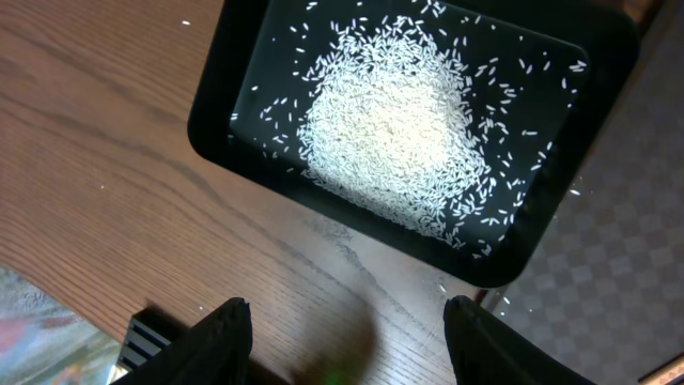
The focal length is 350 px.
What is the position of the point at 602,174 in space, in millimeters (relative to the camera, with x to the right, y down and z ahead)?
(181, -13, 241)

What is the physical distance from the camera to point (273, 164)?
30.4cm

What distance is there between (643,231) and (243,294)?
326mm

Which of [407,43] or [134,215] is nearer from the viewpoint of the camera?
[407,43]

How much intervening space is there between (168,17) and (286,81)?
5.42 inches

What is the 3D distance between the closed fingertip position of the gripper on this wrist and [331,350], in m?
0.244

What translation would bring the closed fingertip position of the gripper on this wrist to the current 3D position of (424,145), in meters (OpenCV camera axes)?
(0.062, -0.070, 0.170)

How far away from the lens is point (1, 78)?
38.1cm

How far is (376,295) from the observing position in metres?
0.297

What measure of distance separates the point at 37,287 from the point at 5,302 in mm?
446

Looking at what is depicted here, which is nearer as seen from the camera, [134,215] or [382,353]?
[382,353]

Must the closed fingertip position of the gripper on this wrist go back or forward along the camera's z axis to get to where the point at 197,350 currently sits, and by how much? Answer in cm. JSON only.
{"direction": "back", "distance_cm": 3.0}

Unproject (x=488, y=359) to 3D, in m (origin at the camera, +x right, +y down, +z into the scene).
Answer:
(0.029, 0.033, 0.069)

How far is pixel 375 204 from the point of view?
0.283 metres

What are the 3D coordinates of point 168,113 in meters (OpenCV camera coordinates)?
(-0.169, -0.076, 0.331)

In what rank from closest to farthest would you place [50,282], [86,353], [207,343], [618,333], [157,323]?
1. [207,343]
2. [618,333]
3. [157,323]
4. [50,282]
5. [86,353]

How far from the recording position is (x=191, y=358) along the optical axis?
62 mm

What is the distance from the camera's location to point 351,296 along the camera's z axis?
303 mm

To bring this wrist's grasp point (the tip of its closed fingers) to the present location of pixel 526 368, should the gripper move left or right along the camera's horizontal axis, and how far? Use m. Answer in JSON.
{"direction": "right", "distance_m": 0.032}

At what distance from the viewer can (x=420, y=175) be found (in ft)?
0.891

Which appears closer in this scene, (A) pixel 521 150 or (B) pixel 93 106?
(A) pixel 521 150

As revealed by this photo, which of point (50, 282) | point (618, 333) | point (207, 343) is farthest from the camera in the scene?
point (50, 282)

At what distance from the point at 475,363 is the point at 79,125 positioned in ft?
1.416

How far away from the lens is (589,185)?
9.61 inches

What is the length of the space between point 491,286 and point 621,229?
104 millimetres

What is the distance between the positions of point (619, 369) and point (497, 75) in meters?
0.233

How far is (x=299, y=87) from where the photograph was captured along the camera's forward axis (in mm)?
290
